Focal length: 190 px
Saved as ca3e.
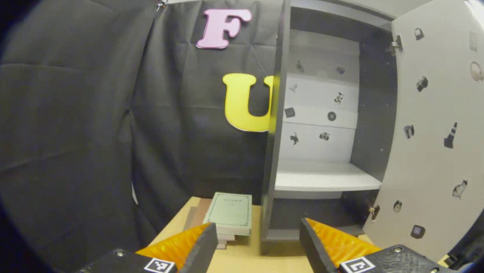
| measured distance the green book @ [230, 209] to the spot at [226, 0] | 1303 millimetres |
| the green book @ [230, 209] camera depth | 680 millimetres |
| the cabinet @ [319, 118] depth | 703 millimetres |
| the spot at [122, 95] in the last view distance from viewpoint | 790 millimetres |
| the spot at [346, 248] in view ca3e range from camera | 83 millimetres |
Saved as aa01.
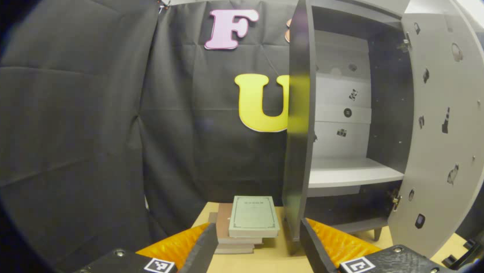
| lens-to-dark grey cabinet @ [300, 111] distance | 503 millimetres |
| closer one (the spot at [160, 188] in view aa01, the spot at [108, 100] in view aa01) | the spot at [108, 100] in view aa01 |
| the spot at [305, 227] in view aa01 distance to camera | 127 millimetres |
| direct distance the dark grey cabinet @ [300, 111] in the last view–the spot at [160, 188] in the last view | 818 millimetres |
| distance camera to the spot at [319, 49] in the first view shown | 660 millimetres |
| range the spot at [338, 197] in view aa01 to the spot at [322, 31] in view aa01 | 851 millimetres |
